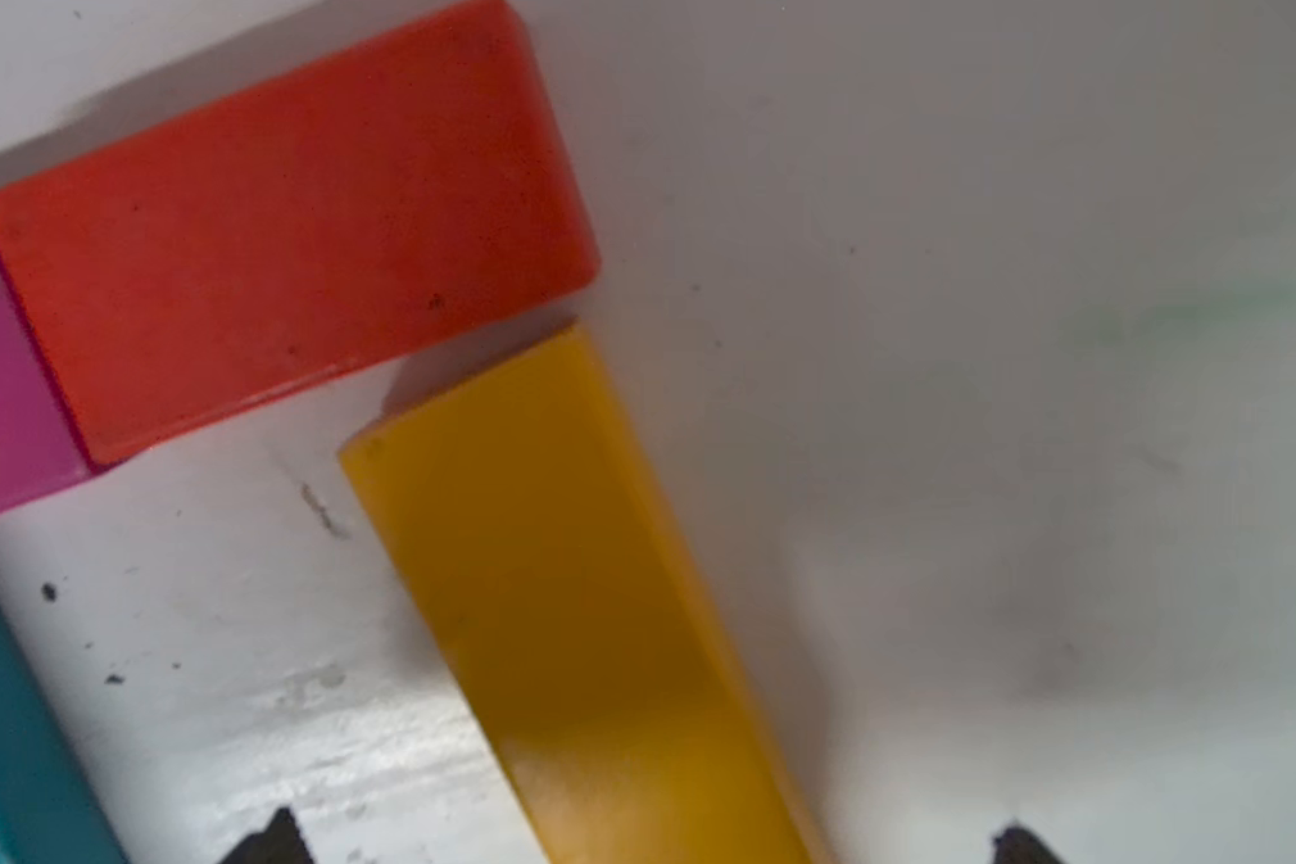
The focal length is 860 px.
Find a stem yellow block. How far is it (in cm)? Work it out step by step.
Pixel: (507, 484)
Endpoints: (513, 785), (739, 671)
Size in the image = √((739 - 513)² + (785 - 671)²) = 253 px
True size ≈ 2.9 cm
Depth = focal length · true size / size in the image = 860 · 2.9 / 253 = 9.9 cm
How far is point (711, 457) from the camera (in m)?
0.11
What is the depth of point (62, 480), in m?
0.10
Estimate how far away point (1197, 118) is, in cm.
9.7
